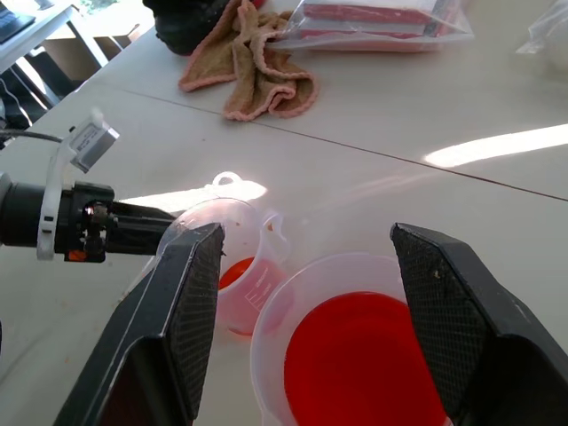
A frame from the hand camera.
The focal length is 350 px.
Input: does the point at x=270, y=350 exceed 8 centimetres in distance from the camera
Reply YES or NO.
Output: YES
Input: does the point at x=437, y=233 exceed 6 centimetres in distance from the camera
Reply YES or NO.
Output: YES
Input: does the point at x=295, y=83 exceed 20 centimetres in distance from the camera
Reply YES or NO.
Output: YES
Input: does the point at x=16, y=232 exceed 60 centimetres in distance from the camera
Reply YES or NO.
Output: NO
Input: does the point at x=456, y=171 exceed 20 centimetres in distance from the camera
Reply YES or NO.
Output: YES
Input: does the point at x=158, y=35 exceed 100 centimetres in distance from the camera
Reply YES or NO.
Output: NO
